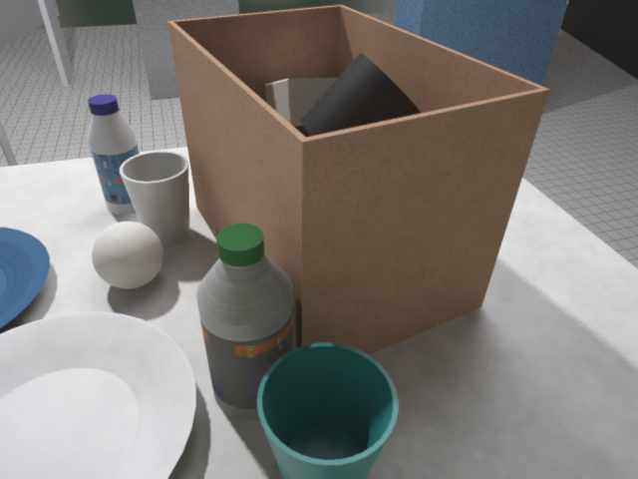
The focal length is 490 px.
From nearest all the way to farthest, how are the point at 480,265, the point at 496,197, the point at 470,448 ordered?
the point at 470,448 → the point at 496,197 → the point at 480,265

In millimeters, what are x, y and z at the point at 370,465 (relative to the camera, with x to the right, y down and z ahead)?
(32, 139, 299)

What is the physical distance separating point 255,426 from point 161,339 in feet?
0.360

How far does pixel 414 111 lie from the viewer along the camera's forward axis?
1.405ft

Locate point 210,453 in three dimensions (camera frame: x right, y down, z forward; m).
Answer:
(-0.079, 0.157, 0.356)

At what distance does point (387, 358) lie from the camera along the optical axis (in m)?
0.429

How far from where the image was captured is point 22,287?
0.474 metres

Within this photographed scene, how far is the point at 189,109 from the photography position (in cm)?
50.1

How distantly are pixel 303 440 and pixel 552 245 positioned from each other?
37.8 cm

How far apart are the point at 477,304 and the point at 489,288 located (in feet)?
0.127

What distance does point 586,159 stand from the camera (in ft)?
7.963

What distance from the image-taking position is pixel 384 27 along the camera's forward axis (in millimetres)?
495

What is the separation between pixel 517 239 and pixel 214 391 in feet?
1.286

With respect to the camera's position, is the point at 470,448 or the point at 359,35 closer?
the point at 470,448

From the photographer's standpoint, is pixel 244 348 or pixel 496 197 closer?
pixel 244 348

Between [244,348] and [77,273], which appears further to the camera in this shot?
[77,273]

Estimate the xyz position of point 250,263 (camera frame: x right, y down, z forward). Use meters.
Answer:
(-0.043, 0.016, 0.309)

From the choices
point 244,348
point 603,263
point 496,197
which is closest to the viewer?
point 244,348

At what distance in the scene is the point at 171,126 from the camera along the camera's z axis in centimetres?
262.7

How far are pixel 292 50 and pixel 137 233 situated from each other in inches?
10.69

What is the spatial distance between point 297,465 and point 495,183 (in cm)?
25.3

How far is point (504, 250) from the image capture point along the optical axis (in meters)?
0.557

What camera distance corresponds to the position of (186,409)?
1.179 ft
